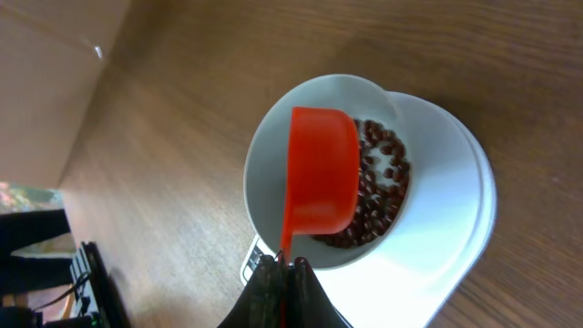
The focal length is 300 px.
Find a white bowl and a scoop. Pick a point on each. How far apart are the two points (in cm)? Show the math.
White bowl: at (344, 92), depth ≈ 19.4 cm
Scoop: at (322, 150), depth ≈ 12.7 cm
Gap across the image ≈ 4.7 cm
Depth gap = 19.4 - 12.7 = 6.7 cm
Distance = sqrt(gap across the image^2 + depth gap^2) = sqrt(4.7^2 + 6.7^2) = 8.2 cm
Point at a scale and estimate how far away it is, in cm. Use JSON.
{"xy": [389, 290], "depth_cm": 18.9}
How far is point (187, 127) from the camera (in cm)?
45.1
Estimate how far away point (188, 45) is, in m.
0.506
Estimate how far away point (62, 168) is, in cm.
82.1
